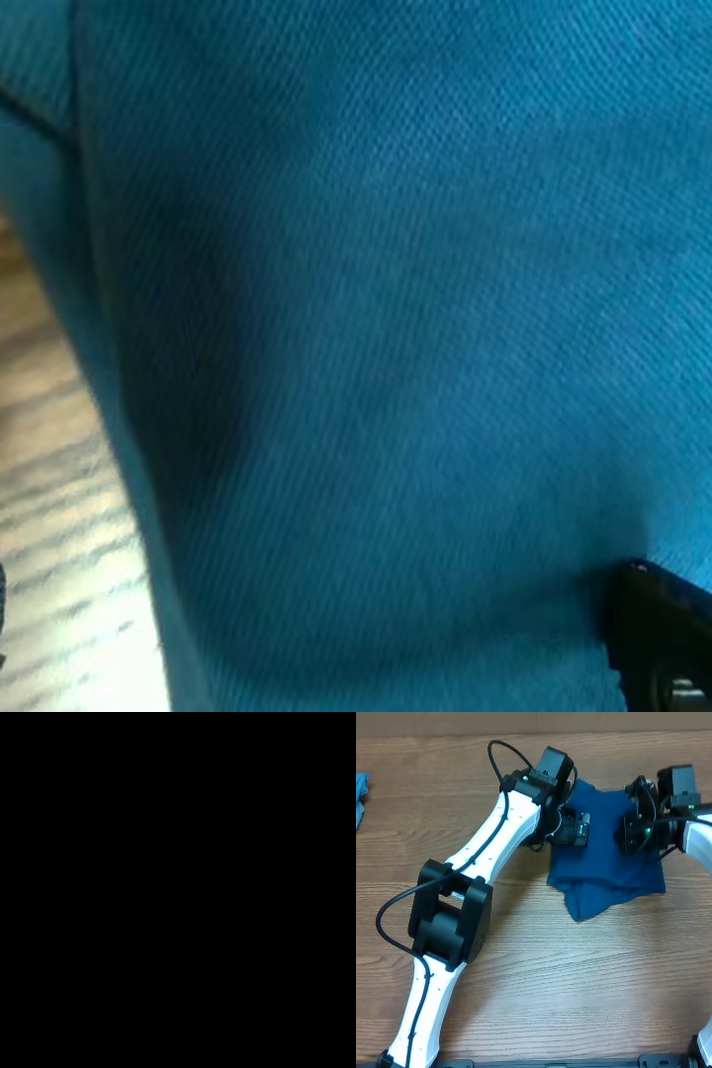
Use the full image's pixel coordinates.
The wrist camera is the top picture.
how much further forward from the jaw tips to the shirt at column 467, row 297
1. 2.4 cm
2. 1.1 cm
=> 2
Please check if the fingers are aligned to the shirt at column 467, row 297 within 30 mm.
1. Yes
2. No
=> 2
